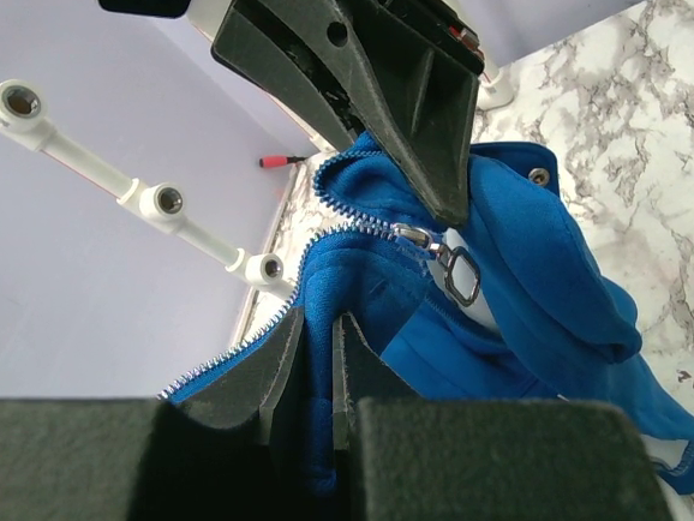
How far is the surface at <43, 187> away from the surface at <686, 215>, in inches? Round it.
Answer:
approximately 30 inches
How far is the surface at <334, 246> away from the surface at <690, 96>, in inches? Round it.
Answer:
approximately 21 inches
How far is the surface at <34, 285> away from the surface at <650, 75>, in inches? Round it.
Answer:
approximately 32 inches
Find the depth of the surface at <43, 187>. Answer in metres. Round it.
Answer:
approximately 0.64 metres
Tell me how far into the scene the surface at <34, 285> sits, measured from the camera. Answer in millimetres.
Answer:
approximately 609 millimetres
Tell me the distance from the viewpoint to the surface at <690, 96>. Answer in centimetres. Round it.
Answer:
approximately 50 centimetres
